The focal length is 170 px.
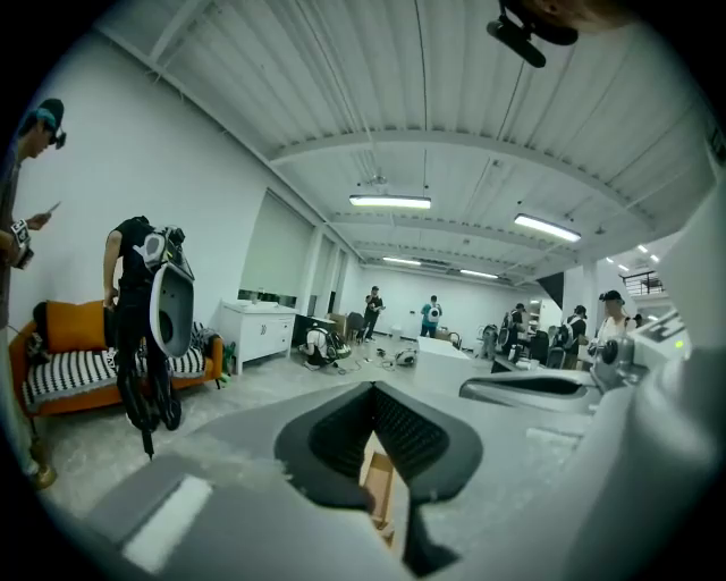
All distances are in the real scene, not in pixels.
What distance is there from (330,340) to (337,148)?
2.30 meters

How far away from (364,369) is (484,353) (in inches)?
151.94

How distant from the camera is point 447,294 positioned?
486.9cm

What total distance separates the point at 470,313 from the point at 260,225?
5.52 m

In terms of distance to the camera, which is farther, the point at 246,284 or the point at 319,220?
the point at 319,220

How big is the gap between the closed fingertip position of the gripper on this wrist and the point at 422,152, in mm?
2225

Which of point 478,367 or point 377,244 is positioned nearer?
point 478,367

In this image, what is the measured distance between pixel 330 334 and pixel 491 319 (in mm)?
4807

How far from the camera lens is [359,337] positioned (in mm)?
4390

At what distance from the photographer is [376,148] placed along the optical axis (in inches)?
54.56

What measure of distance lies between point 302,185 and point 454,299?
15.700 feet

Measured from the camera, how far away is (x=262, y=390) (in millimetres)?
1431

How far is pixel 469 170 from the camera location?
5.109ft

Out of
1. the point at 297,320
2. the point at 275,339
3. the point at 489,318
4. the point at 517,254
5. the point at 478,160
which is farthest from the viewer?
the point at 489,318

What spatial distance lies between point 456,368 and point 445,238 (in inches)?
107.51

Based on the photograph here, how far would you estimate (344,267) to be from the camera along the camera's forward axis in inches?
190.15

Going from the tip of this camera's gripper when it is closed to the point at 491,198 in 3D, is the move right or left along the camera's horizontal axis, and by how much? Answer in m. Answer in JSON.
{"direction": "right", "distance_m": 1.719}

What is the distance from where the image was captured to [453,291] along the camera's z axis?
4.82m

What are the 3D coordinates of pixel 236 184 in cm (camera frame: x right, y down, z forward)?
(-154.9, -132.8, 153.5)

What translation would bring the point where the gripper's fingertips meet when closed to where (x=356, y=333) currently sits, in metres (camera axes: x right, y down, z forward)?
(-0.262, 0.936, 4.306)

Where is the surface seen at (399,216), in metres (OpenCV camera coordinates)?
(0.626, -1.490, 3.005)

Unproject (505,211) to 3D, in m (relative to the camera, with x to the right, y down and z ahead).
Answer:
(2.101, -1.272, 2.014)

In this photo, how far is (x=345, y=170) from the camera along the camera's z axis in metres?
2.02

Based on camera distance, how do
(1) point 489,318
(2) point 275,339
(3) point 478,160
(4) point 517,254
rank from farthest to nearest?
(1) point 489,318
(4) point 517,254
(2) point 275,339
(3) point 478,160

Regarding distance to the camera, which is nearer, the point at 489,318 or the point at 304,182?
the point at 304,182

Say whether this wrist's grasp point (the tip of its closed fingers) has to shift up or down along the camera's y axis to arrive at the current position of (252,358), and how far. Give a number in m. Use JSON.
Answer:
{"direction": "down", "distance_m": 0.692}

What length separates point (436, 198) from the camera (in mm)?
2243
